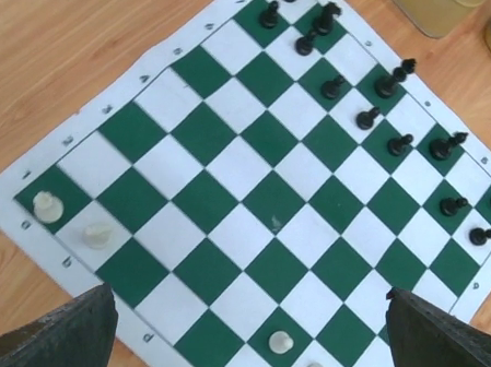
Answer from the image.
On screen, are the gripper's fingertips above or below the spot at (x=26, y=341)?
above
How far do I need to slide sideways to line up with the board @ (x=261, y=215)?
right by 0.6 centimetres
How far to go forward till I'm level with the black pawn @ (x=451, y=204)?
19.7 centimetres
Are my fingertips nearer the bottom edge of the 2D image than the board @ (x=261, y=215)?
yes
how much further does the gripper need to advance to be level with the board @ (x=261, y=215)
16.3 centimetres
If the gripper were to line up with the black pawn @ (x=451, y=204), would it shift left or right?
right
